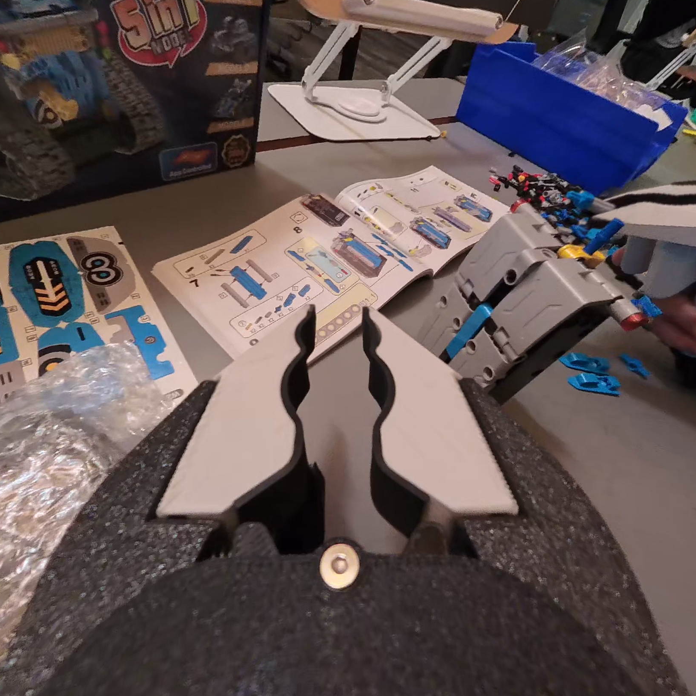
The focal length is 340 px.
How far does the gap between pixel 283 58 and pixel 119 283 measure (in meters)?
3.052

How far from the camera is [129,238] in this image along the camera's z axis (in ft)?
0.822

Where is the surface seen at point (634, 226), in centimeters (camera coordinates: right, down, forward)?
(16.7, -7.1, 20.2)

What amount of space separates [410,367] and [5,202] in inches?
11.57

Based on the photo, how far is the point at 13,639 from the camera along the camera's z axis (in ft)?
0.299

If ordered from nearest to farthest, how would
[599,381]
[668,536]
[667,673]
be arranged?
[667,673] → [668,536] → [599,381]

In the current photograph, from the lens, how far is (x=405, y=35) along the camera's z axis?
4.083m

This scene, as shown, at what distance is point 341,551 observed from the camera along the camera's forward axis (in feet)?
0.181

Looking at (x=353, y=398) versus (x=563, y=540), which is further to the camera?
(x=353, y=398)

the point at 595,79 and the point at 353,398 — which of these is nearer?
the point at 353,398

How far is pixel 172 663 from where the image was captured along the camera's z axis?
0.043 m

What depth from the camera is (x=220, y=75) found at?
0.264m

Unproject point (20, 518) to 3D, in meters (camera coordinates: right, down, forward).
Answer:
(-0.101, 0.053, 0.106)

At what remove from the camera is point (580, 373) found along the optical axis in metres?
0.271

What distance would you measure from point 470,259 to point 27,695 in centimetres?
18.4

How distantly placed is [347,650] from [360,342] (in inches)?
7.90

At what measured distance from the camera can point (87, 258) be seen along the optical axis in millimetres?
230

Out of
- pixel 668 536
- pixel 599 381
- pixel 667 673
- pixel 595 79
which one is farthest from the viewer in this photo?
pixel 595 79

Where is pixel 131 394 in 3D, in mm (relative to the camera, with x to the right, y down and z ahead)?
(-99, 21, 157)

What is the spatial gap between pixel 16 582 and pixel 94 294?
16.8cm

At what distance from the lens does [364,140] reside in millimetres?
445

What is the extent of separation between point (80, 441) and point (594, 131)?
24.92 inches
